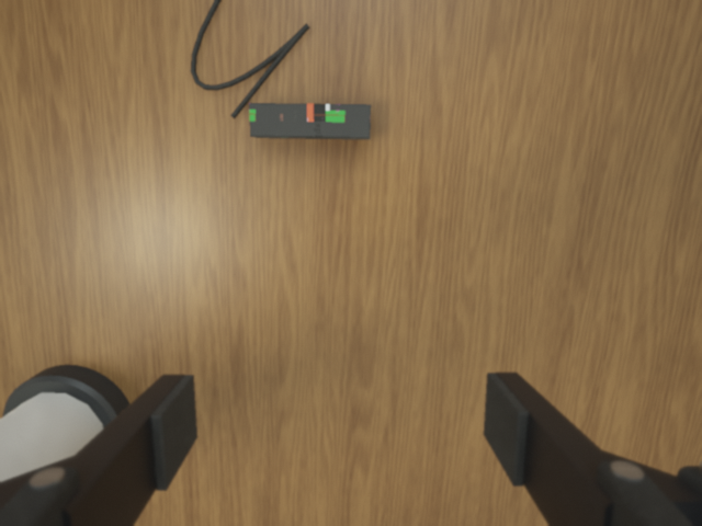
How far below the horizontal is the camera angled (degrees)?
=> 76
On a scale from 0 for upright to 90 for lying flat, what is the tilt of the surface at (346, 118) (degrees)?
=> 90
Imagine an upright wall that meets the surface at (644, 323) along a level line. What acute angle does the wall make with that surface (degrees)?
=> 90
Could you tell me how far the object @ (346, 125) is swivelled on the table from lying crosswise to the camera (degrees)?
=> 1
